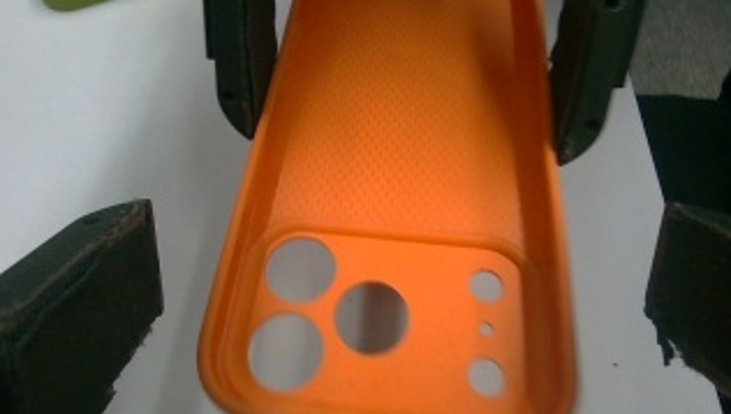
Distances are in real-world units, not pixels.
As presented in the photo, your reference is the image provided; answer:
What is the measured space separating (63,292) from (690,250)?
3.54 inches

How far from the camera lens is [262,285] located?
120mm

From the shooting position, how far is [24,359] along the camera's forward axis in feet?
0.182

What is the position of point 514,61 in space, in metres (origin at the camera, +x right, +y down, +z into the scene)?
(0.045, -0.044, 0.149)

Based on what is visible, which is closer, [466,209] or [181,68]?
[466,209]

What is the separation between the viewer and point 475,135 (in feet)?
0.452

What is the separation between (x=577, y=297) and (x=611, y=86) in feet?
0.351

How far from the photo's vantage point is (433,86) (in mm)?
146

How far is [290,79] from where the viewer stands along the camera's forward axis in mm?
146

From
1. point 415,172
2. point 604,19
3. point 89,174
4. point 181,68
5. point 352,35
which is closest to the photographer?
point 604,19

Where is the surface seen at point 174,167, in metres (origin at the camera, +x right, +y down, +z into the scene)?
(-0.083, -0.017, 0.217)

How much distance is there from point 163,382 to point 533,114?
0.502ft

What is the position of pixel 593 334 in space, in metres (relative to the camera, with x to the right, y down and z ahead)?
(0.086, 0.048, 0.193)

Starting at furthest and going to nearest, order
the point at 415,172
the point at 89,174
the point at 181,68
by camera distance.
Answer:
1. the point at 181,68
2. the point at 89,174
3. the point at 415,172

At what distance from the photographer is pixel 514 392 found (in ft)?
0.349

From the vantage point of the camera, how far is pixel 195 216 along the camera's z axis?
208 millimetres

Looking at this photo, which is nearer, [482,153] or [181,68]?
[482,153]

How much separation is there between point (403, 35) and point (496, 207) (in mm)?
63

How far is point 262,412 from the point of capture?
104mm

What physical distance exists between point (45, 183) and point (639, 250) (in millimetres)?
252

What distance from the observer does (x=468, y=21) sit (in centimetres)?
15.6

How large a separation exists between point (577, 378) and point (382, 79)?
92 millimetres

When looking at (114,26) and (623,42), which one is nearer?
(623,42)
